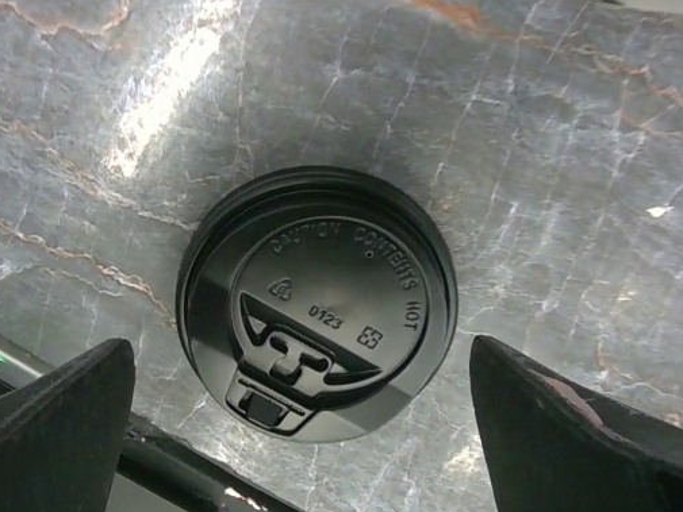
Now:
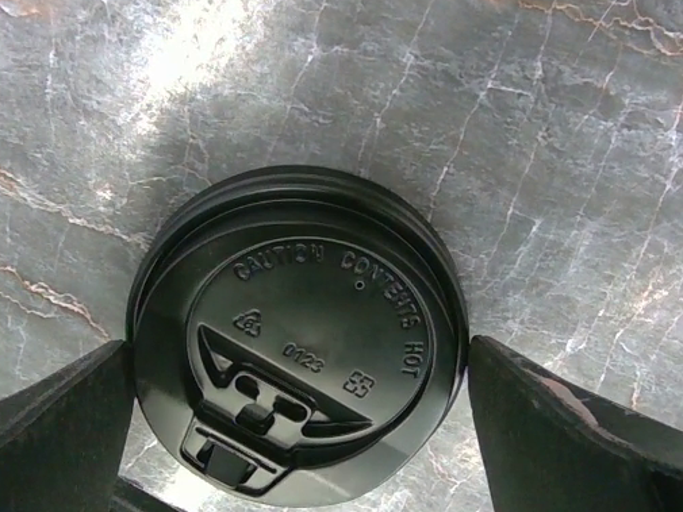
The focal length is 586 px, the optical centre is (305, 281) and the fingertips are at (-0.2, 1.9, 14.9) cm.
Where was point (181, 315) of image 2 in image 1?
[228, 285]
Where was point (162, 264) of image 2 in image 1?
[210, 245]
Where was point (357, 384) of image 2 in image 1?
[369, 337]
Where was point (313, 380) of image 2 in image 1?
[333, 335]
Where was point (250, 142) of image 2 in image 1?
[287, 146]
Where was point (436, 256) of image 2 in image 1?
[433, 233]
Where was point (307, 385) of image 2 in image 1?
[328, 340]
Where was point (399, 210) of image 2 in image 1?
[402, 198]
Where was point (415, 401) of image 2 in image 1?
[416, 350]
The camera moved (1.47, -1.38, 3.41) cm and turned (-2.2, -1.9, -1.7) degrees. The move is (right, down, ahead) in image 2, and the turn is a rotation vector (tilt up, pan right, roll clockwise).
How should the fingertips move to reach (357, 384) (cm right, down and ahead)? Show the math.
Match in image 1: (369, 337)
Lens distortion: small
With the camera's turn undone = (369, 337) rotated by (2.2, 1.9, 1.7) degrees = (387, 317)
Disparity in y = 317 - 384 = -67 px
Pixels from centre = 317 - 281 = 36 px
Depth = (focal length * move down - pixels from centre * move ahead) / disparity = (586 * (-1.38) - 36 * 3.41) / (-67) = (-808.68 - 122.76) / (-67) = -931.44 / (-67) = 13.9 cm
Right of the camera = (x - centre x) * depth / focal length = (357 - 305) * 13.9 / 586 = 1.2 cm
Down from the camera = (y - centre y) * depth / focal length = (384 - 281) * 13.9 / 586 = 2.4 cm
Offset = (right, down, depth) - fingertips = (1.2, 2.4, 13.9) - (-0.2, 1.9, 14.9) = (1.4, 0.5, -1.0) cm
Between the fingers? yes
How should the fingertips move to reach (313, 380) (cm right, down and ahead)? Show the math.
Match in image 1: (333, 335)
Lens distortion: small
With the camera's turn undone = (333, 335) rotated by (2.2, 1.9, 1.7) degrees = (351, 314)
Disparity in y = 314 - 380 = -66 px
Pixels from centre = 314 - 281 = 33 px
Depth = (focal length * move down - pixels from centre * move ahead) / disparity = (586 * (-1.38) - 33 * 3.41) / (-66) = (-808.68 - 112.53) / (-66) = -921.21 / (-66) = 14.0 cm
Right of the camera = (x - centre x) * depth / focal length = (313 - 305) * 14.0 / 586 = 0.2 cm
Down from the camera = (y - centre y) * depth / focal length = (380 - 281) * 14.0 / 586 = 2.4 cm
Offset = (right, down, depth) - fingertips = (0.2, 2.4, 14.0) - (-0.2, 1.9, 14.9) = (0.4, 0.5, -0.9) cm
Between the fingers? yes
